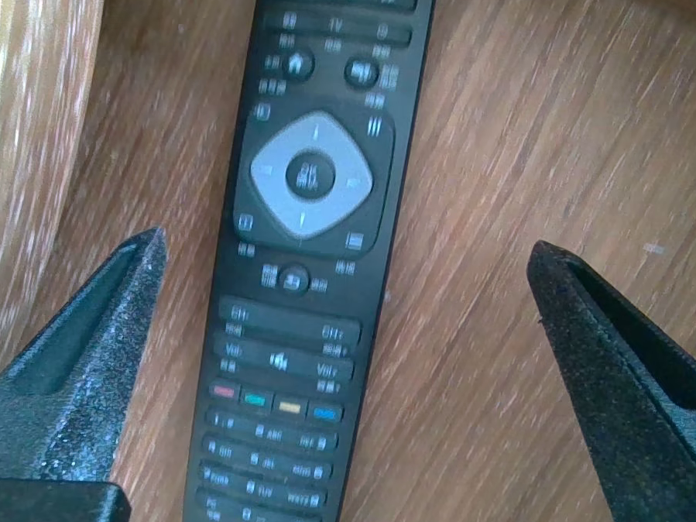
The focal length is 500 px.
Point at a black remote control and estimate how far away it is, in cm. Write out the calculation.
Location: (341, 32)
Opposite edges: (218, 240), (386, 267)
Size in the image = √((386 - 218)² + (267 - 240)²) = 170 px
Actual size ≈ 4.9 cm
Depth = focal length × actual size / size in the image = 500 × 4.9 / 170 = 14.4 cm
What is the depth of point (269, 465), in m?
0.148
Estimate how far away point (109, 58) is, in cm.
16.3
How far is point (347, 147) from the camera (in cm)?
13.6
